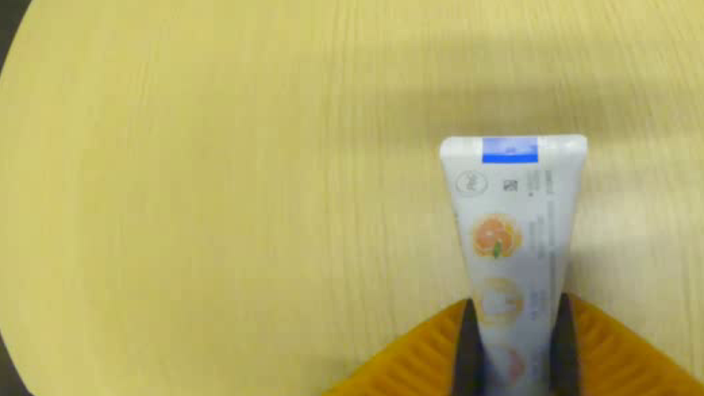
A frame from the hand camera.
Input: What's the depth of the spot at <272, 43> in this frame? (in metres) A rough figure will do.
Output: 0.21 m
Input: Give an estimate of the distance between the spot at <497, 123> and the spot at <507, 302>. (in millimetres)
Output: 82 mm
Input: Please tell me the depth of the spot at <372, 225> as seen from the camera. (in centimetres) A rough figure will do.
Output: 17 cm
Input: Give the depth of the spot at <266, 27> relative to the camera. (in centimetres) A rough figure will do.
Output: 21 cm
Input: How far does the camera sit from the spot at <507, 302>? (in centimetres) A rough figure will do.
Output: 11 cm
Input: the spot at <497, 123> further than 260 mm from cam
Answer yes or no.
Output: no
